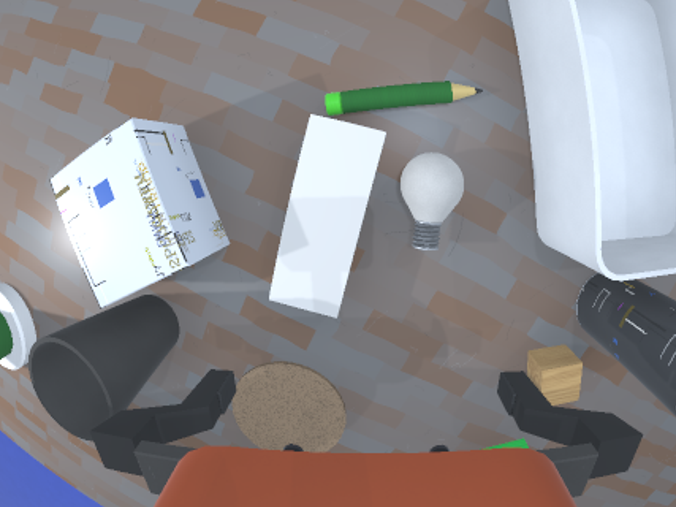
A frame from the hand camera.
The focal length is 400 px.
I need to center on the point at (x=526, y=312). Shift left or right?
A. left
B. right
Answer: B. right
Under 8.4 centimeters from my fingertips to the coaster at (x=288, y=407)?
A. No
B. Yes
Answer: A. No
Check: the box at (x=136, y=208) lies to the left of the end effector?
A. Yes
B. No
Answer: A. Yes
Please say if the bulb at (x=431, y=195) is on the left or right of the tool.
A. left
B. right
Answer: B. right
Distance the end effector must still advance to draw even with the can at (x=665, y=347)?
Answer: 2.0 centimeters
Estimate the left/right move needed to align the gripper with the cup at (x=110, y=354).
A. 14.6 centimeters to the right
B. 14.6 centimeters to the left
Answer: B. 14.6 centimeters to the left
